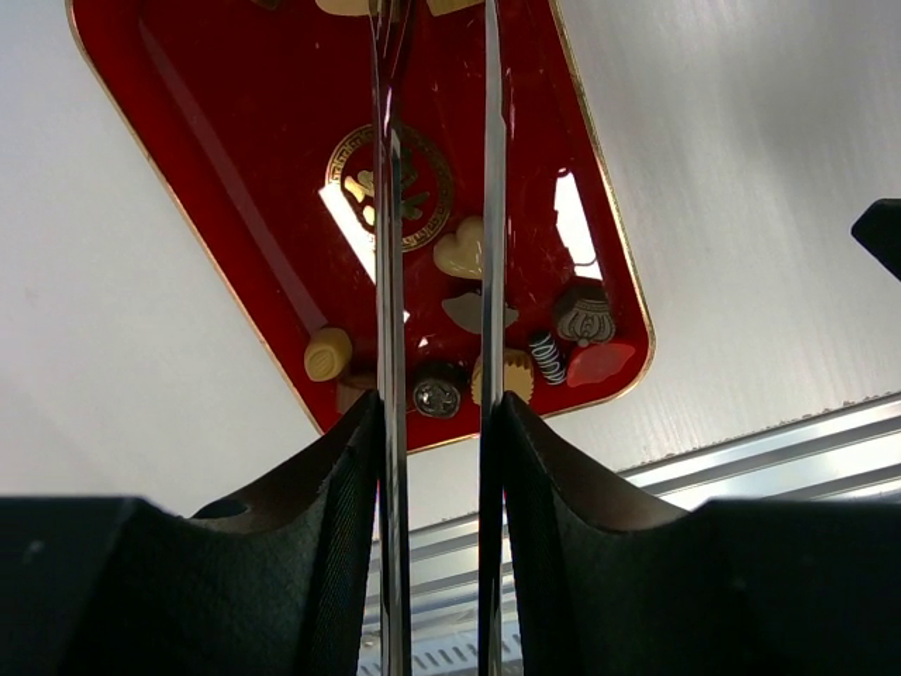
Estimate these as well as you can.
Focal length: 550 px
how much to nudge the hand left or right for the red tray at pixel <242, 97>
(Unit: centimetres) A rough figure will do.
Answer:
About 8 centimetres to the left, I think.
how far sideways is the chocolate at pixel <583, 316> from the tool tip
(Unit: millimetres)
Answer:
60 millimetres to the right, roughly.
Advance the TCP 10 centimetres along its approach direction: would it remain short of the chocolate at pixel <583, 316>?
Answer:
No.
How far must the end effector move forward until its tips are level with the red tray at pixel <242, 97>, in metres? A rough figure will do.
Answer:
0.14 metres along the approach axis.
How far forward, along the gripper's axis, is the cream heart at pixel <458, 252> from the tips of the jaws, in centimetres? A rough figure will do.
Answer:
10 centimetres ahead.
